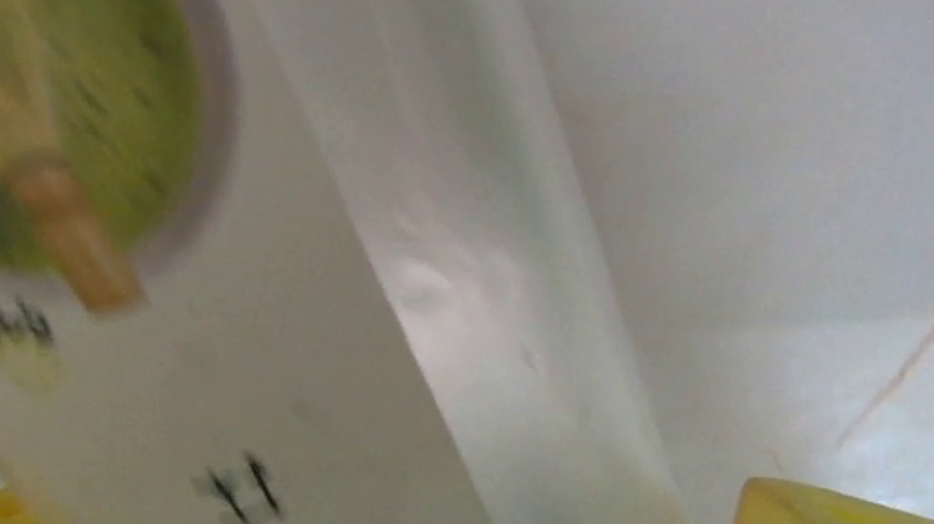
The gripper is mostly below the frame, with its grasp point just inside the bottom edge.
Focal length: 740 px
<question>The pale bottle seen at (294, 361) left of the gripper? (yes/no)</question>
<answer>Yes</answer>
